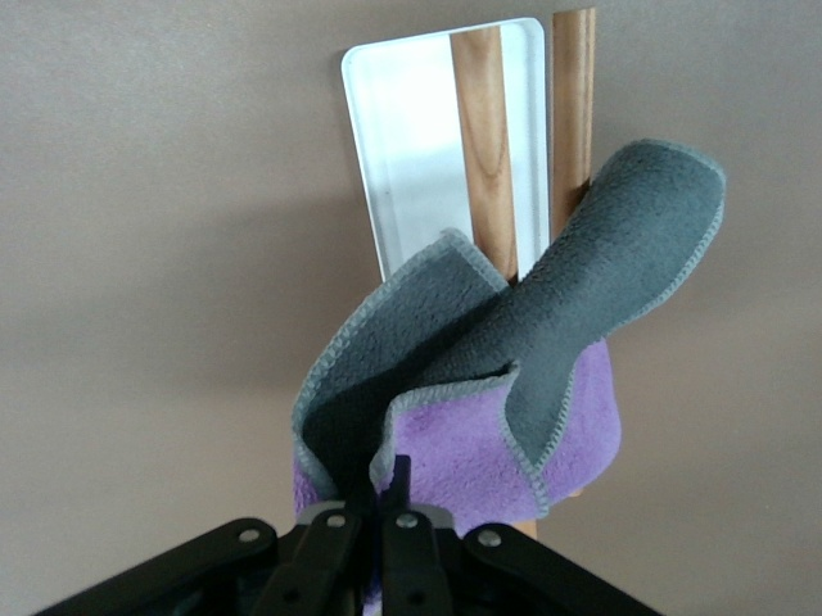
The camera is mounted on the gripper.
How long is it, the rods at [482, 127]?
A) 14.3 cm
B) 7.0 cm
B) 7.0 cm
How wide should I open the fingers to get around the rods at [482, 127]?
1.4 cm
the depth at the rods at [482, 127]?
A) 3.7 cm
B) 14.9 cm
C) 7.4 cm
B) 14.9 cm
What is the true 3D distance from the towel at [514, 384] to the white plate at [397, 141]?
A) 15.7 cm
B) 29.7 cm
A) 15.7 cm
